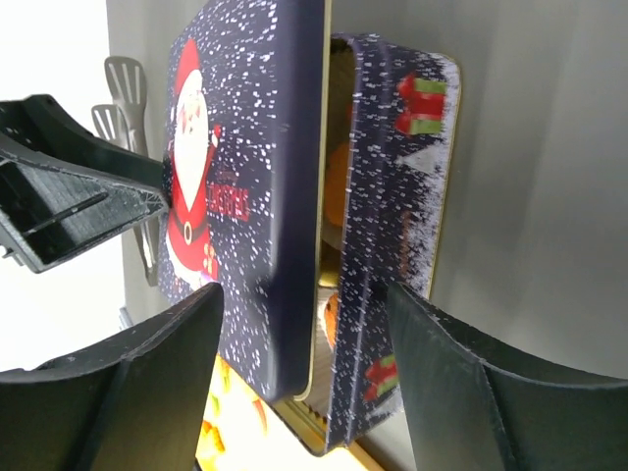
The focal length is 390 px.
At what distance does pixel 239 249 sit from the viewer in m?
0.16

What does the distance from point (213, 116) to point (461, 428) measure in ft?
0.52

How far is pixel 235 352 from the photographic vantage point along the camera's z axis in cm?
16.7

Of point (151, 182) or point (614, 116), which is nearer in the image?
point (614, 116)

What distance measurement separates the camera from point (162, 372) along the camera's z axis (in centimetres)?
8.8

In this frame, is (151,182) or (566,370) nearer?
(566,370)

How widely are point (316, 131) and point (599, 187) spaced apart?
0.09 metres

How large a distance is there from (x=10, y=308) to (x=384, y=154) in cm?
81.1

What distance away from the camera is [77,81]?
2.010 feet

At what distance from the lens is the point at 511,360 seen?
75mm

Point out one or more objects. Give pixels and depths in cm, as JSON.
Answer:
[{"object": "lid", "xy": [245, 147], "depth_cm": 15.2}]

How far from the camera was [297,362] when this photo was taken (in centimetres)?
14.5

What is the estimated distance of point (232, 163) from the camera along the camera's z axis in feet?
0.53

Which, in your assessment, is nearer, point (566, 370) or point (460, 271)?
point (566, 370)

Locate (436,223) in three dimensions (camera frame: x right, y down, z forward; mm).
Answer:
(51, -6, 160)

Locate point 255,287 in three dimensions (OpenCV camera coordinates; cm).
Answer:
(-2.3, 1.9, 14.9)

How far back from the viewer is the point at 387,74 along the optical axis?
0.13 m

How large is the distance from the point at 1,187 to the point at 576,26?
10.66 inches
